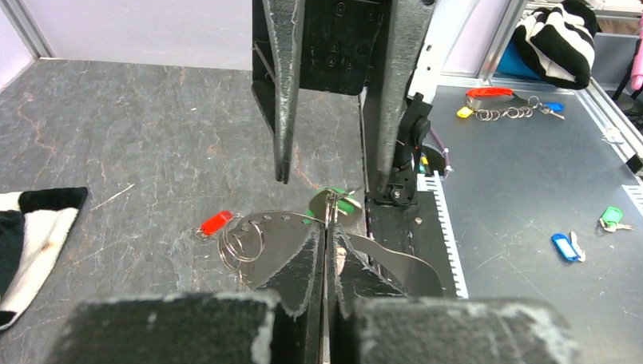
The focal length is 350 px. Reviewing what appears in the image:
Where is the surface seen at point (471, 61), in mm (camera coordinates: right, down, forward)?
(347, -280, 788)

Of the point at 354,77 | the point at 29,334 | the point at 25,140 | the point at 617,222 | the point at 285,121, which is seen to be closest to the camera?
the point at 285,121

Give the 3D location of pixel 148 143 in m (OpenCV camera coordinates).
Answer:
(-0.305, -0.068, 0.614)

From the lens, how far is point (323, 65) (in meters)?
0.184

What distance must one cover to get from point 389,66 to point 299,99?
60.2 centimetres

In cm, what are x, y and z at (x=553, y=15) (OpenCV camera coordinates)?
(50.7, -36.3, 73.5)

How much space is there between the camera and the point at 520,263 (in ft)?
1.604

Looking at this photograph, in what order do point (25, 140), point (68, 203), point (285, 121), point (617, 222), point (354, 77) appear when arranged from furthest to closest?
point (25, 140) > point (617, 222) > point (68, 203) > point (354, 77) > point (285, 121)

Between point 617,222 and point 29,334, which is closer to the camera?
point 29,334

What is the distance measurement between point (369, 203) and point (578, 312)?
1.042ft

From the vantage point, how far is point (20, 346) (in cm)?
39.4

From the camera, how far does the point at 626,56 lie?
1105 mm

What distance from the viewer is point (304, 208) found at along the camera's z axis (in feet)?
1.767

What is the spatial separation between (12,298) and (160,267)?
0.161 m

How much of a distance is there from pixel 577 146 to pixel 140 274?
2.607 feet

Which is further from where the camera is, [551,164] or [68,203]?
[551,164]

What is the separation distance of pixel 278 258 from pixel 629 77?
1.255 metres

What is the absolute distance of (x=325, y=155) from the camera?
24.24 inches

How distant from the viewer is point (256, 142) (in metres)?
0.625

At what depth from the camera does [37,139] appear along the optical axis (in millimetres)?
606

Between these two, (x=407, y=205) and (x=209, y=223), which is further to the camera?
(x=407, y=205)

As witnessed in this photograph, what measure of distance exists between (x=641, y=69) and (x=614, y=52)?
0.221m

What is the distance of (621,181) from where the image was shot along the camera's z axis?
0.607 metres
